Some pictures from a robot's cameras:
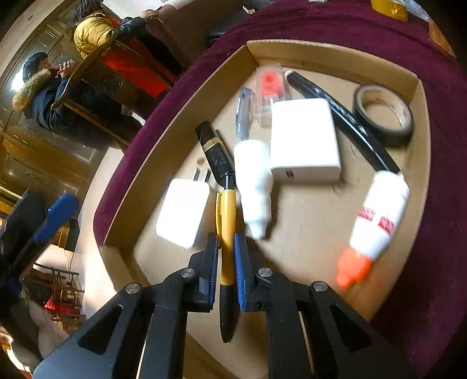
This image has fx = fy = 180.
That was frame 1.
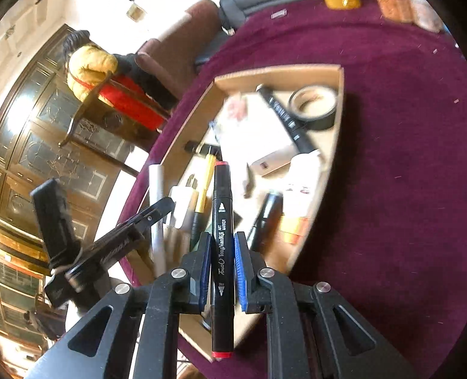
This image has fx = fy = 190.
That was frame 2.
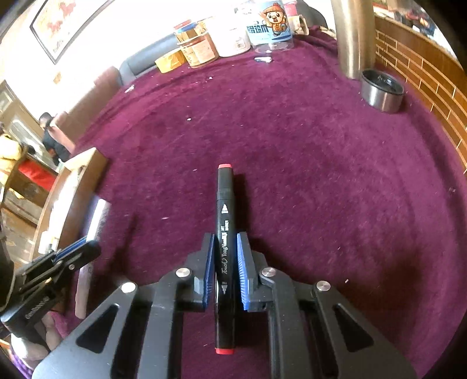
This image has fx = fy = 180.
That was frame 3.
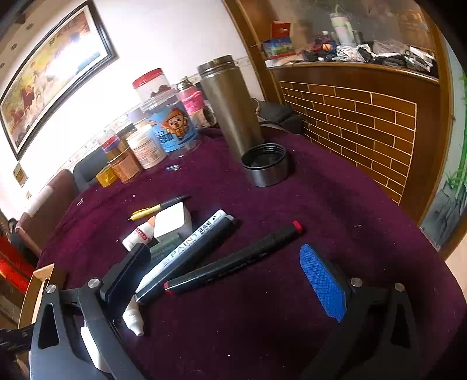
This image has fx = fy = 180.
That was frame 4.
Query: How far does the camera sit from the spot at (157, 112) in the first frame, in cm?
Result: Depth: 24.5 centimeters.
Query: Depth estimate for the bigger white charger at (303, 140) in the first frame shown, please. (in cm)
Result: Its depth is about 9.6 centimeters.
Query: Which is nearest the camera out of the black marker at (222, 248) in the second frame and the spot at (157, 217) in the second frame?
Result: The black marker at (222, 248) in the second frame, I think.
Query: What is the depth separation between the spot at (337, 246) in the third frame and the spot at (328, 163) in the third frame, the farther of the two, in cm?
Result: The spot at (328, 163) in the third frame sits 3.3 centimeters further back.
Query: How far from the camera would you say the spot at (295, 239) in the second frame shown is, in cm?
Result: Close to 12.9 centimeters.
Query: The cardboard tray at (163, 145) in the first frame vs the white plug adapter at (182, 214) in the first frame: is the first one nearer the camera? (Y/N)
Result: N
